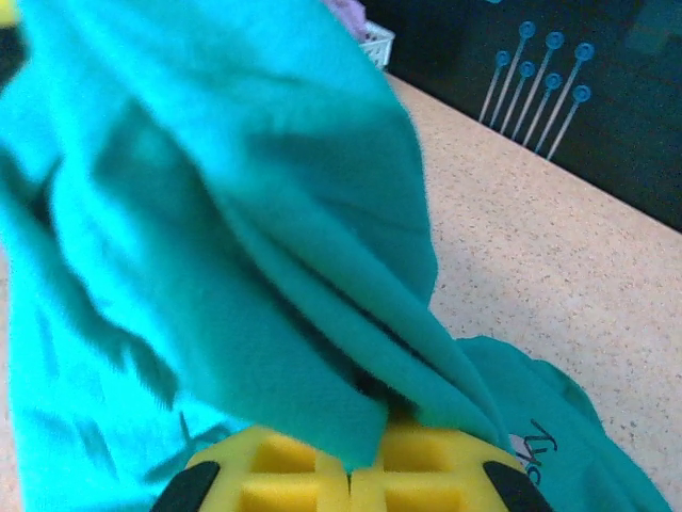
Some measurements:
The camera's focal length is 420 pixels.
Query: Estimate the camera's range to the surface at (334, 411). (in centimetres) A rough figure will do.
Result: 7 centimetres
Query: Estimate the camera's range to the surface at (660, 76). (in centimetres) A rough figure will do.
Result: 41 centimetres
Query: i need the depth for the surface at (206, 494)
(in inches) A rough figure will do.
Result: 2 inches
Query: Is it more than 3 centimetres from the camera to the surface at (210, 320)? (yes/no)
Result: yes
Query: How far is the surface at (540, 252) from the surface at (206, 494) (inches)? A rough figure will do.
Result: 16 inches
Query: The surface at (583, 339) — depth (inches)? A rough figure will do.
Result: 14 inches
